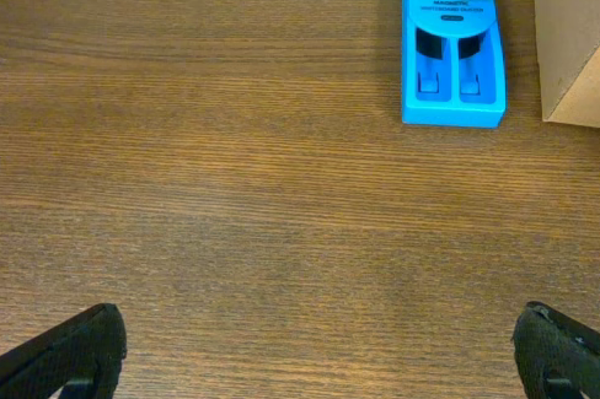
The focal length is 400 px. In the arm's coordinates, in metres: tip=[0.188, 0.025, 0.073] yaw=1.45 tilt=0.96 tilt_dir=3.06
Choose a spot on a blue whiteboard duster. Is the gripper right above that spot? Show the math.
Blue whiteboard duster: at (453, 50)
Going straight down, the gripper lands at: (333, 357)
Gap right in the image ≈ 0.068 m
Gap up in the image ≈ 0.155 m
Image right, in the arm's axes = (cos(yaw), sin(yaw)) = (cos(1.45), sin(1.45)) = (0.121, 0.993)
Image up, in the arm's axes = (-sin(yaw), cos(yaw)) = (-0.993, 0.121)
Move = gap right × image right + gap up × image up = 0.068 × (0.121, 0.993) + 0.155 × (-0.993, 0.121) = (-0.146, 0.086) m
Goal = tip + move = (0.188, 0.025) + (-0.146, 0.086) = (0.042, 0.111) m
Length of the move = √((-0.146)² + 0.086²) = 0.169 m
Lined up (within 0.02 m)? 0.169 ≥ 0.02, so no
